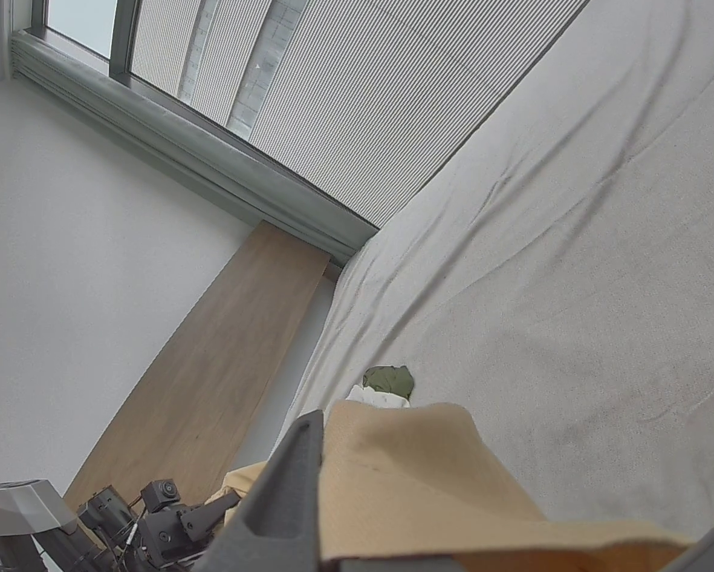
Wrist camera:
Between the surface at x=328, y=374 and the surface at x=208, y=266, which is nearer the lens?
The surface at x=328, y=374
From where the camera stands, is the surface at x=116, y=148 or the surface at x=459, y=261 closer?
The surface at x=459, y=261
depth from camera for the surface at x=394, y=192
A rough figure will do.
52 inches
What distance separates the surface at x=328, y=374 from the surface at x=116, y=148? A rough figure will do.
62 inches
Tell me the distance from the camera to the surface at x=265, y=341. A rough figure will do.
45 inches
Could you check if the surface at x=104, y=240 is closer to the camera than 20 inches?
No
